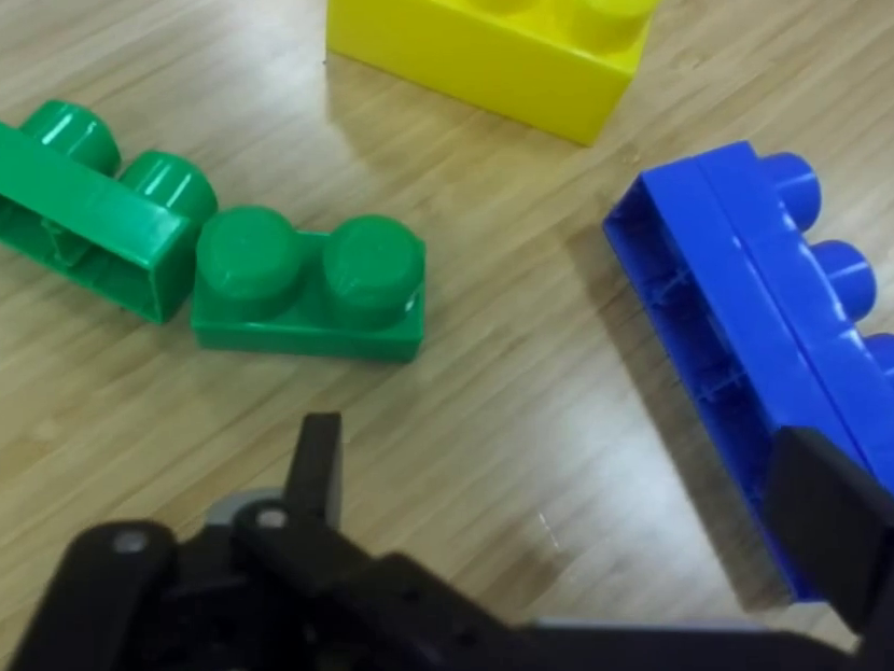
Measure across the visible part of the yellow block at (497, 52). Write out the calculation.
Real size ≈ 9.9 cm
Edges: (329, 52), (642, 52)
Size in the image = 642 - 329 = 313 px
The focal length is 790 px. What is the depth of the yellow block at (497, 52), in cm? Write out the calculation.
Depth = focal length × real size / size in the image = 790 × 9.9 / 313 = 25.0 cm
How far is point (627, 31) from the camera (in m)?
0.220
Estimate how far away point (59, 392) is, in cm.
21.3
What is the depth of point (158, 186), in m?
0.207
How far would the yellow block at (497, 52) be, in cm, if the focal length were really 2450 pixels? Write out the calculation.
Depth = focal length × real size / size in the image = 2450 × 9.9 / 313 = 77.5 cm
